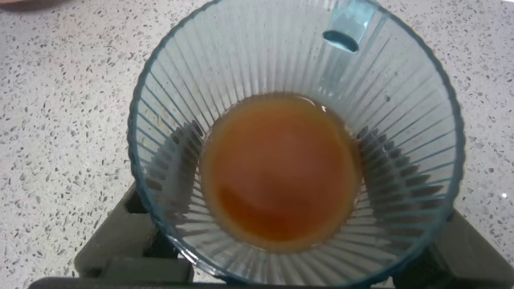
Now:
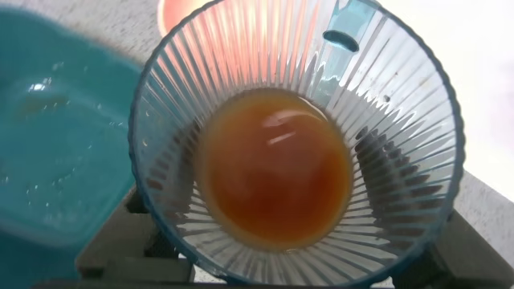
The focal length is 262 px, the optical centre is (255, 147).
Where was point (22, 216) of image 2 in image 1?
out of view
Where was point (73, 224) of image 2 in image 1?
out of view
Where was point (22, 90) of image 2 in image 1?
out of view
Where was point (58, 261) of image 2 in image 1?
out of view
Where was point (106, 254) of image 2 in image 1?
on the gripper
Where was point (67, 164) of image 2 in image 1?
out of view
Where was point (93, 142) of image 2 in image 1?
out of view
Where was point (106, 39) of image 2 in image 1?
out of view
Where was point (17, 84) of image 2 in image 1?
out of view
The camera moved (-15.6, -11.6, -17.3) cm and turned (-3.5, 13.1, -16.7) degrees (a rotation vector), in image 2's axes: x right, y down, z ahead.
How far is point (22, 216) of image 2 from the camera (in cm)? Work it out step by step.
Same point in image 1: out of view, so can't triangulate
Depth by eye ~ 23.6 cm
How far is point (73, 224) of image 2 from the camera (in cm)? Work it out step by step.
Same point in image 1: out of view, so can't triangulate
Depth by eye ~ 24.8 cm
